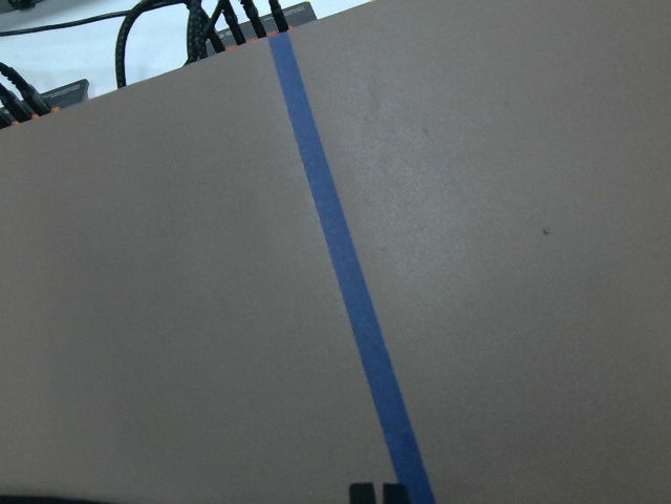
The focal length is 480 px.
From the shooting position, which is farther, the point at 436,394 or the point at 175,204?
the point at 175,204

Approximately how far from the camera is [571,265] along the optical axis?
18.0cm

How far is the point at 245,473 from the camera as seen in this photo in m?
0.172

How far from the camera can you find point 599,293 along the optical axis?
17.5 centimetres

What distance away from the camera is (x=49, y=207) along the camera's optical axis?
22.3 centimetres

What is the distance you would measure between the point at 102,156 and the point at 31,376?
101mm

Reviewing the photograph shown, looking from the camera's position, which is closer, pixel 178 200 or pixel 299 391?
pixel 299 391

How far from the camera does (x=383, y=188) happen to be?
7.95 inches

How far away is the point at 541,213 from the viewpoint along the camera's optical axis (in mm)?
189

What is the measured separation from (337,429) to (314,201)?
91 mm

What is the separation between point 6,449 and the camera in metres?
0.187

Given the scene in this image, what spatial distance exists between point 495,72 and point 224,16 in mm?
181

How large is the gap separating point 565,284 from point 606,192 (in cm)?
4.1

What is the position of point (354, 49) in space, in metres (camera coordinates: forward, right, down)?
(0.228, 0.009, -0.094)

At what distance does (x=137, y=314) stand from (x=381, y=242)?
104mm

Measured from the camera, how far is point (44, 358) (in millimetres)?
198

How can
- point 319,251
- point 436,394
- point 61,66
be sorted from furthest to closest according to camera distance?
point 61,66 → point 319,251 → point 436,394

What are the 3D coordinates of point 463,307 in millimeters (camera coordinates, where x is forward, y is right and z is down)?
(181, 47, 21)

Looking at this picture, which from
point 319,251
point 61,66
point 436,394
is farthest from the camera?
point 61,66

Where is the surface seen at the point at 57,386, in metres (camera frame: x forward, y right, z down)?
(0.193, -0.112, 0.054)

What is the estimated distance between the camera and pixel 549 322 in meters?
0.174

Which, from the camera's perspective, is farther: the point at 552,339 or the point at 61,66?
the point at 61,66

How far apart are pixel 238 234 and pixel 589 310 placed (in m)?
0.139
